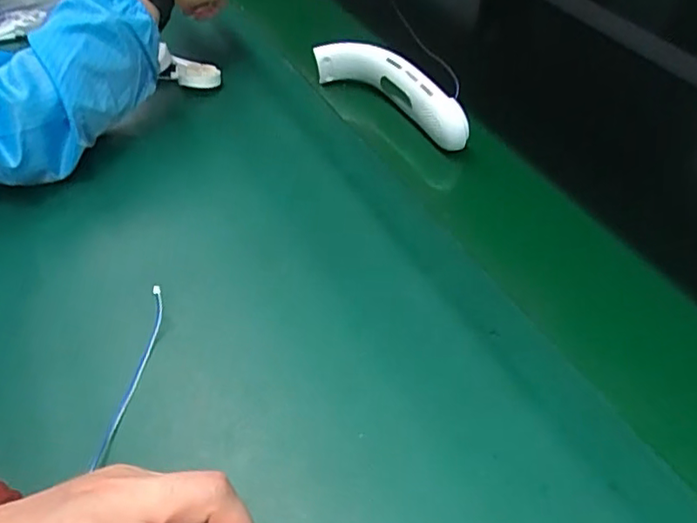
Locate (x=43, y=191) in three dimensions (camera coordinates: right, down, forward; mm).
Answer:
(-268, -62, 505)

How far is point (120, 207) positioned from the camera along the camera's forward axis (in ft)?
1.670

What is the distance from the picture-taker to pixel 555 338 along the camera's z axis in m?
0.412

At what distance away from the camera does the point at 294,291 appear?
443 millimetres

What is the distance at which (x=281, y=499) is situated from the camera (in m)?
0.329

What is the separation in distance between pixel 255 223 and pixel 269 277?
70 mm

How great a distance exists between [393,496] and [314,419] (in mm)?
70

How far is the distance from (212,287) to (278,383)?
108 millimetres

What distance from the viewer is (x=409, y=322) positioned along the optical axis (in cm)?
41.1

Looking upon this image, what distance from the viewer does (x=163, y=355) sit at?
1.314 feet

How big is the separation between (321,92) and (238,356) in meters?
0.360

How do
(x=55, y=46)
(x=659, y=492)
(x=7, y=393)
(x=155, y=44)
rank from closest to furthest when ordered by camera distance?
(x=659, y=492) < (x=7, y=393) < (x=55, y=46) < (x=155, y=44)

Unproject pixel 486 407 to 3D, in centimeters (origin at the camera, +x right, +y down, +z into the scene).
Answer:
(9.0, 9.5, 36.5)

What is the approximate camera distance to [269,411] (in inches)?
14.59

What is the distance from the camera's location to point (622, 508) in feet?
1.048

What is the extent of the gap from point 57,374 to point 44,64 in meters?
0.255

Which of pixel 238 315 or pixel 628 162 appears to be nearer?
pixel 238 315

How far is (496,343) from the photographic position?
1.302 feet

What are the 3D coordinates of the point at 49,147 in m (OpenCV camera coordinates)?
(-0.250, -0.095, 0.481)

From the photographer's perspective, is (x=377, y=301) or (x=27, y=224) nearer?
(x=377, y=301)

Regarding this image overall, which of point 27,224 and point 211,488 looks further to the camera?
point 27,224

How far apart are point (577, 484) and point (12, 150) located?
48.2 centimetres

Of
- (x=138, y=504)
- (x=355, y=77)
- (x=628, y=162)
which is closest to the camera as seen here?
(x=138, y=504)
